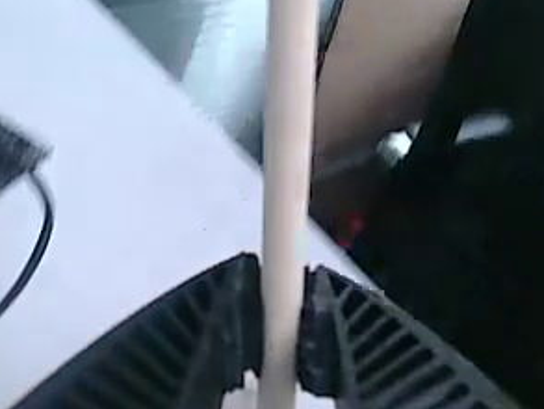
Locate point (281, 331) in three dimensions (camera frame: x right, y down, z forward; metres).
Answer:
(0.001, 0.019, 0.129)

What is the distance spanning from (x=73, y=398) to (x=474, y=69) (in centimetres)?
67.7

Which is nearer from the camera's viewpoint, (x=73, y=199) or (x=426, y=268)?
(x=73, y=199)

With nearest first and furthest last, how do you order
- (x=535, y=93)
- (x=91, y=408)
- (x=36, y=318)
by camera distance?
(x=91, y=408), (x=36, y=318), (x=535, y=93)

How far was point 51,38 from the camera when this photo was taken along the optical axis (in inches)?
23.14

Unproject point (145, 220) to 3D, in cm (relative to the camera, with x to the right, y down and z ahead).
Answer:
(-7.5, 0.9, 50.7)

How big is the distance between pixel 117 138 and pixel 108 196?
5.2cm

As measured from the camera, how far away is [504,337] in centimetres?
74.1

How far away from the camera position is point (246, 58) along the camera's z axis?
1199 mm

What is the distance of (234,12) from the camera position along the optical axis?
112.2 centimetres

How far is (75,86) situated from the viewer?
0.563 m

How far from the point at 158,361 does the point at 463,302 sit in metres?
0.687

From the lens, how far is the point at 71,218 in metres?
0.487

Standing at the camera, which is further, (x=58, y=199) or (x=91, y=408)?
(x=58, y=199)

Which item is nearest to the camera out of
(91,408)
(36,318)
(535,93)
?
(91,408)

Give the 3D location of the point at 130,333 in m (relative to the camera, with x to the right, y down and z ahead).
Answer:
(-0.018, 0.017, 0.111)

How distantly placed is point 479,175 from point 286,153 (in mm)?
653

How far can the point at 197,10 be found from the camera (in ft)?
3.513

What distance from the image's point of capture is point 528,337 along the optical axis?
725mm

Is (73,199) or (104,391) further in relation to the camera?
(73,199)

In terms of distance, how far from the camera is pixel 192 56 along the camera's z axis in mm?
1118

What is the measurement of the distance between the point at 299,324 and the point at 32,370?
12.51 inches

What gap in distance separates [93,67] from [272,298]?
484mm
